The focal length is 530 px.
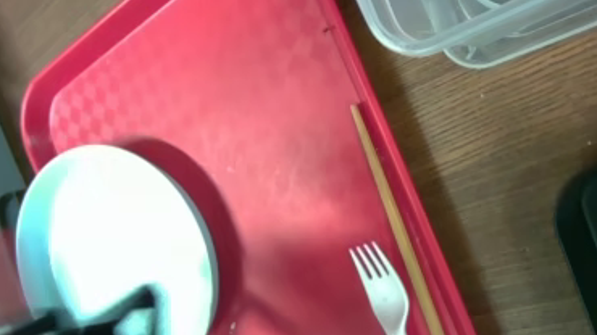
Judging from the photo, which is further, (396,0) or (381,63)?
(381,63)

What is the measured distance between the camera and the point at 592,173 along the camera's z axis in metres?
0.242

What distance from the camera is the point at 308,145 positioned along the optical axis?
1.083 feet

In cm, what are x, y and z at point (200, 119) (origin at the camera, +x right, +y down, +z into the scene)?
(-6.5, -3.2, 37.5)

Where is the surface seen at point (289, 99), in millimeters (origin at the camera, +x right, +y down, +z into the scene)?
(-4, -43, 334)

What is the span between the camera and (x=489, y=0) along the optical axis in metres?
0.260

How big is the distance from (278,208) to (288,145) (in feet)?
0.140

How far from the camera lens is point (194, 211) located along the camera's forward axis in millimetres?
382

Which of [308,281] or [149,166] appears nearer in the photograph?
[308,281]

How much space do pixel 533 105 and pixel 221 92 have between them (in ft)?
0.660

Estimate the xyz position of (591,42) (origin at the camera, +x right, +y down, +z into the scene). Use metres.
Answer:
(0.142, -0.061, 0.239)

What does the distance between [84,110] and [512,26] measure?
1.161 feet

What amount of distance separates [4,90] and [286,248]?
30.9cm

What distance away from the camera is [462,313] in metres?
0.283

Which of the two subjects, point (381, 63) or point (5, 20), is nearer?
point (381, 63)

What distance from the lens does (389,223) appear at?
0.301 metres

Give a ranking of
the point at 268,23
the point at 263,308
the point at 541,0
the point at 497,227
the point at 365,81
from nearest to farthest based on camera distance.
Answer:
the point at 541,0
the point at 497,227
the point at 365,81
the point at 268,23
the point at 263,308

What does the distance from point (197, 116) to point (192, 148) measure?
2.3 cm

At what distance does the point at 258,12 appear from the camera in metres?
0.338

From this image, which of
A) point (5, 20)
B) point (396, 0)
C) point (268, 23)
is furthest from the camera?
point (5, 20)

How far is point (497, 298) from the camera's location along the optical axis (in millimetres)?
278

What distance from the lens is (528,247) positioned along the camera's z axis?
0.871 feet

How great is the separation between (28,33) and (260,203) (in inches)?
10.28
